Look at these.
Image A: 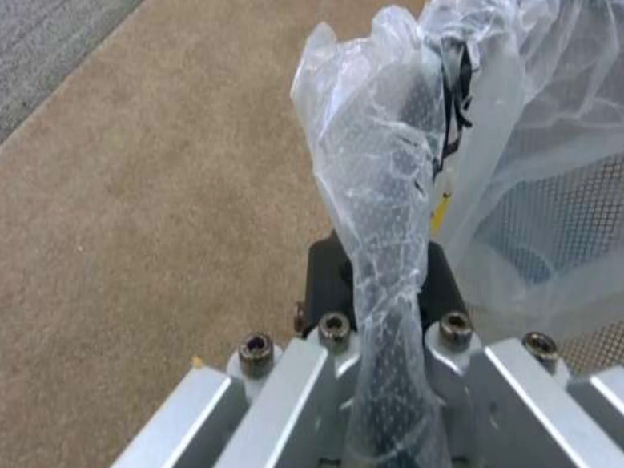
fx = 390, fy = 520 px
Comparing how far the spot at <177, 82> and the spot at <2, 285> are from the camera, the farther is the spot at <177, 82>.
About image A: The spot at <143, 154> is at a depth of 21.5 inches.
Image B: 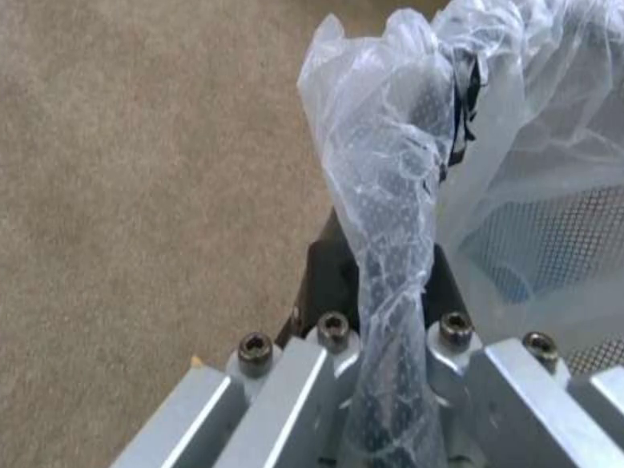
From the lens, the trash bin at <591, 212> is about 7.1 inches away.
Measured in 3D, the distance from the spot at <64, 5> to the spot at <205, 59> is 7.7 inches.
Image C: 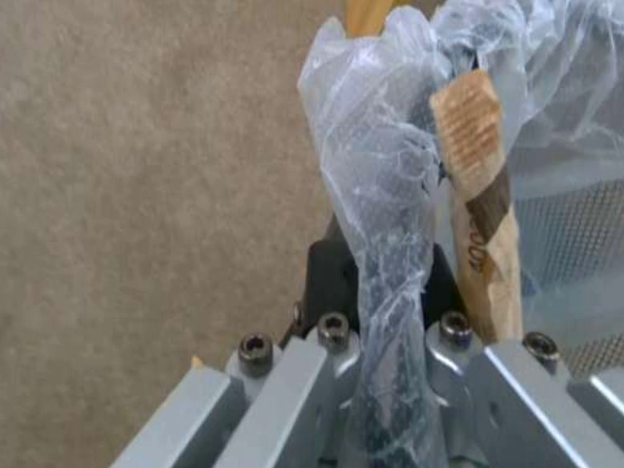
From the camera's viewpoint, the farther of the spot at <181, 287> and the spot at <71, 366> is the spot at <181, 287>.
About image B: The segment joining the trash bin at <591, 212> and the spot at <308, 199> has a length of 17.0 inches.
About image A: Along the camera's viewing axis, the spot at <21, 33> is 24.6 inches out.
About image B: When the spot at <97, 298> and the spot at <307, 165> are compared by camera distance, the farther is the spot at <307, 165>.
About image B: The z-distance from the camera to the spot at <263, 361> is 3.6 inches.
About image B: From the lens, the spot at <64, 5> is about 22.4 inches away.
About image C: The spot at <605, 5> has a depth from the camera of 5.1 inches.
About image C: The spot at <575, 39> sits 5.2 inches from the camera.
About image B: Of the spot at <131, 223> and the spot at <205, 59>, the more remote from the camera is the spot at <205, 59>.
